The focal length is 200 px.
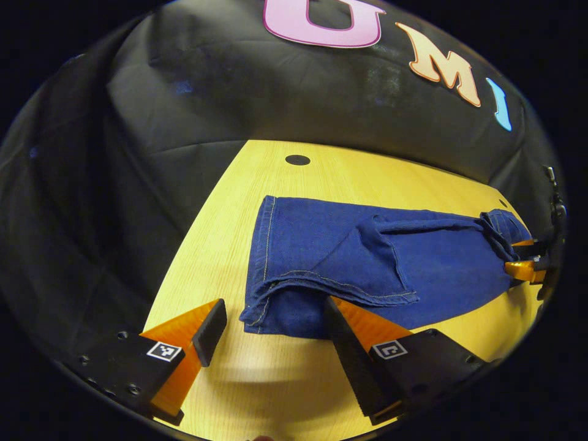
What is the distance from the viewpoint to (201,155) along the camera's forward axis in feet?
1.286

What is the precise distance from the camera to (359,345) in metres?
0.073

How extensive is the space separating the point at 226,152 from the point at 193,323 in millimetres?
406

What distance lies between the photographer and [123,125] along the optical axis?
0.280 metres

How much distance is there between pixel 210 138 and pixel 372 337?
45.8 centimetres

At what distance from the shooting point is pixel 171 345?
57 millimetres

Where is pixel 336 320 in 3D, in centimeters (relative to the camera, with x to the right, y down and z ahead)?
(2.8, 7.0, 10.7)

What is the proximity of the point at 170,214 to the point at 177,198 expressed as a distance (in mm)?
60

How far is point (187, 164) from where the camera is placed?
15.66 inches

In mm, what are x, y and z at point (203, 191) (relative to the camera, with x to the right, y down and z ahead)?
(-227, -85, 450)

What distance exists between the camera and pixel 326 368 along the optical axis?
0.108 m

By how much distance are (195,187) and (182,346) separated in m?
0.455

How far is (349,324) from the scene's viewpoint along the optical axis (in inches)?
3.70

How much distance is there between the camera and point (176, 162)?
0.387 m

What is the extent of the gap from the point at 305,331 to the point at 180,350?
0.097 metres

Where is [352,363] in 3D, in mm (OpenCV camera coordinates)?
(31, 78, 68)

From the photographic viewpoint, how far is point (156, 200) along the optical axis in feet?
1.419
